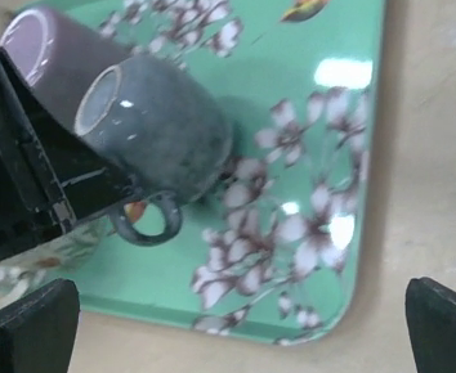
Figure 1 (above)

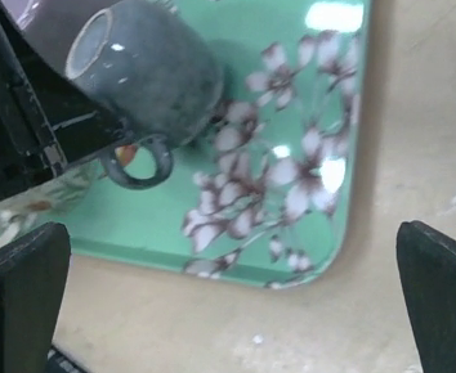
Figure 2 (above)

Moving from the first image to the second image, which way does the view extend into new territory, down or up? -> Down.
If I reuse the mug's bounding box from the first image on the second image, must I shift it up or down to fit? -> Up.
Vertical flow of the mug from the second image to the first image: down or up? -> Down.
